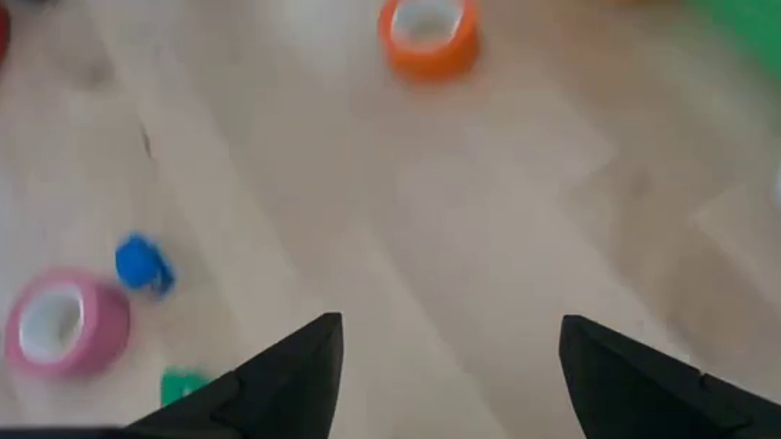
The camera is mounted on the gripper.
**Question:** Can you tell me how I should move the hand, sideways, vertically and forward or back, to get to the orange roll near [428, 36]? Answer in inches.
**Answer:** left by 0 inches, up by 3 inches, forward by 9 inches

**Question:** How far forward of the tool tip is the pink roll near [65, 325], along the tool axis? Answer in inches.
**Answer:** 6 inches

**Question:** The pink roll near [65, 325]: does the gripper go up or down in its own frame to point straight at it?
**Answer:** down

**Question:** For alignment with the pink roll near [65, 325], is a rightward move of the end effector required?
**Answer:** nope

